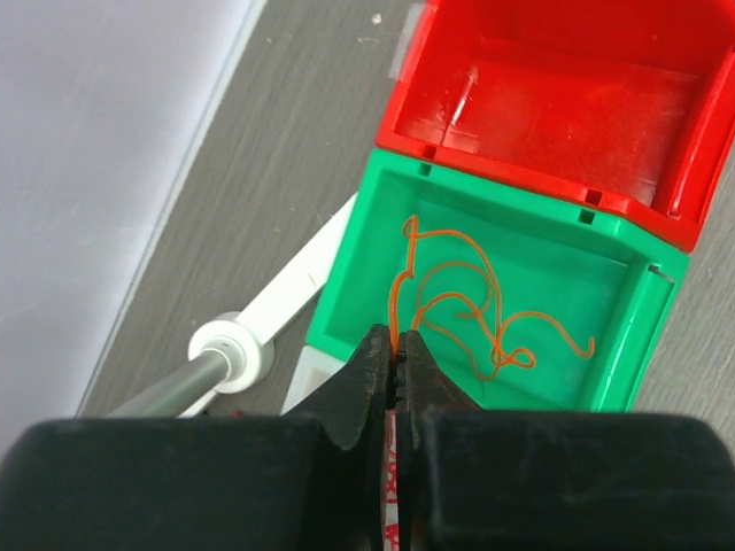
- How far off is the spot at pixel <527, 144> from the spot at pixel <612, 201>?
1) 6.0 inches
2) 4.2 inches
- 2
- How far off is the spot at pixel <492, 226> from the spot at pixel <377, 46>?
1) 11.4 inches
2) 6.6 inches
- 2
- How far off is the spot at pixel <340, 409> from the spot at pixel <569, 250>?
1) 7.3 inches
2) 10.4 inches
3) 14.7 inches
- 2
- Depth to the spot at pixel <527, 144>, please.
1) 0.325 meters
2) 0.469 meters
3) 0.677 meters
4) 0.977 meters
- 1
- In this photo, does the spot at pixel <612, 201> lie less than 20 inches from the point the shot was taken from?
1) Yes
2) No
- 1
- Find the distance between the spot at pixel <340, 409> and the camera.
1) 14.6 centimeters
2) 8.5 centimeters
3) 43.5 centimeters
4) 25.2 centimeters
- 2
